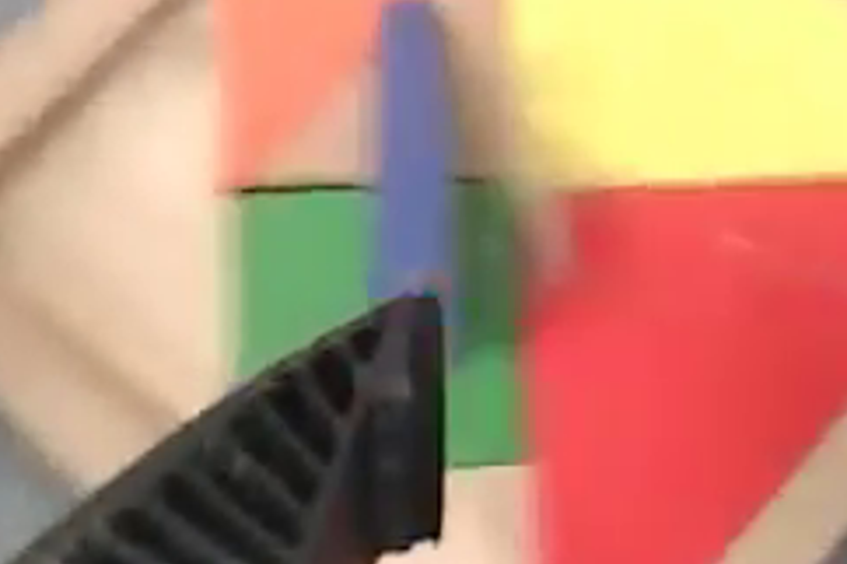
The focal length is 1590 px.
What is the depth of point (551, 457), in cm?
20.1
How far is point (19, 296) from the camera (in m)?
0.206
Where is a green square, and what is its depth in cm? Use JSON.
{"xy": [306, 239], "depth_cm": 20.8}
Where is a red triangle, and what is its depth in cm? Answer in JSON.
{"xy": [719, 320], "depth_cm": 20.4}
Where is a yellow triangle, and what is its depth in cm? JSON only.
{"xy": [687, 50], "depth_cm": 21.0}
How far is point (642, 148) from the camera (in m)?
0.207
